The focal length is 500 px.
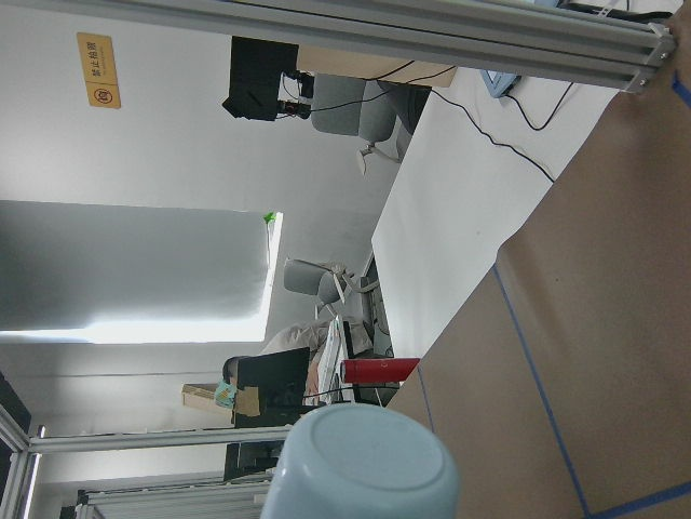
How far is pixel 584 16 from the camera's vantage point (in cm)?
49.3

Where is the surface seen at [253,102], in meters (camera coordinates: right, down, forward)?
(-0.232, -0.386, 1.238)

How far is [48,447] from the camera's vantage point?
1283 millimetres

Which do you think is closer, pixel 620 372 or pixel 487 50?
pixel 487 50

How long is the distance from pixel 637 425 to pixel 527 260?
27.9 cm

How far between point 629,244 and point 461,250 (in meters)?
0.616

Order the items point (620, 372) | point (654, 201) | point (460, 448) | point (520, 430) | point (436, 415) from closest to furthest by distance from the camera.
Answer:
point (654, 201) → point (620, 372) → point (520, 430) → point (460, 448) → point (436, 415)

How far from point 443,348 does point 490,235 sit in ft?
0.859

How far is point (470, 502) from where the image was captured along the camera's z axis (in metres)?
0.916

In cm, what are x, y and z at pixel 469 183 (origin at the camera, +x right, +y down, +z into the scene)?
(28.5, -17.4, 116.2)

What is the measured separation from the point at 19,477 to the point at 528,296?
1.271 meters

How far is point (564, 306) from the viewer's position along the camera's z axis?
681mm

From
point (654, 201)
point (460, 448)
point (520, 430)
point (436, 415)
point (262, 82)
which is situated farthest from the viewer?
point (262, 82)

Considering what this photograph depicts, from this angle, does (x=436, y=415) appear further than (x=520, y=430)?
Yes

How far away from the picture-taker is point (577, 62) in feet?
1.687

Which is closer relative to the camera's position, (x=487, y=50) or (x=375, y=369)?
(x=487, y=50)

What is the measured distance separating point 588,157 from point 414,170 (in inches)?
33.98

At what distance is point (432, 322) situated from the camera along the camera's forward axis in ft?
4.392

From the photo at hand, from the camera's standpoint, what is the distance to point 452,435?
989mm

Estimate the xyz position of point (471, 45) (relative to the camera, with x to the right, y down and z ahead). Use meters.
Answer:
(0.120, -0.205, 0.483)

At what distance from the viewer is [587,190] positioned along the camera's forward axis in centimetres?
64.2

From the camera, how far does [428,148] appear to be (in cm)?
139.4

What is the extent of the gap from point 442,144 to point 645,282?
0.826 metres
